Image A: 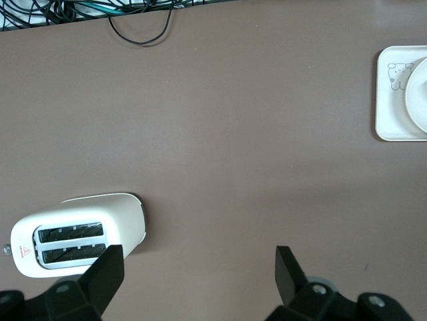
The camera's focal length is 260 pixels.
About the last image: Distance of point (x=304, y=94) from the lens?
about 0.624m

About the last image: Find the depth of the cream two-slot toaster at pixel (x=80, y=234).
about 0.519m

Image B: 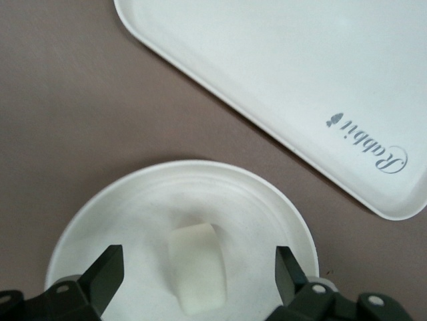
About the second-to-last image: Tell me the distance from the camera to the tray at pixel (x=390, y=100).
about 0.615m

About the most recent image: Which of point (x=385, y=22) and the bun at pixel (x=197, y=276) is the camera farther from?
point (x=385, y=22)

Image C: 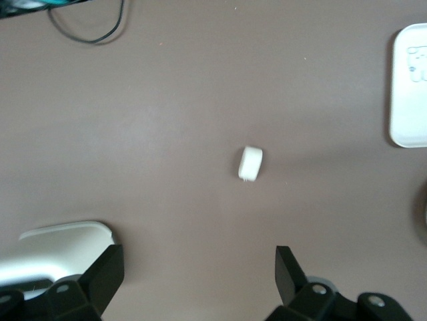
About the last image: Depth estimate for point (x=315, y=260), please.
about 0.544m

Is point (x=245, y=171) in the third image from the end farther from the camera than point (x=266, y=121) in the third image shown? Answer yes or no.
yes

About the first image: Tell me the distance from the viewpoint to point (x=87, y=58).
about 0.634m

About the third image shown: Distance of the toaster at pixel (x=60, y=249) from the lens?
about 0.441m

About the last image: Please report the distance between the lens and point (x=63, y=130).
about 0.529m

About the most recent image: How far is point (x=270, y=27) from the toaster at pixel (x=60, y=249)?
about 0.548m

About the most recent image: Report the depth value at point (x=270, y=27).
about 0.483m

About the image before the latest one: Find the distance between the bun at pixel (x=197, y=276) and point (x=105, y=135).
about 0.120m

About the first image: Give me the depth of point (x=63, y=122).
about 0.644m

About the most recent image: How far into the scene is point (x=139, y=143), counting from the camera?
about 0.526m

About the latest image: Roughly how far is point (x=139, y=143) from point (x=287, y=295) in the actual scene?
about 0.456m

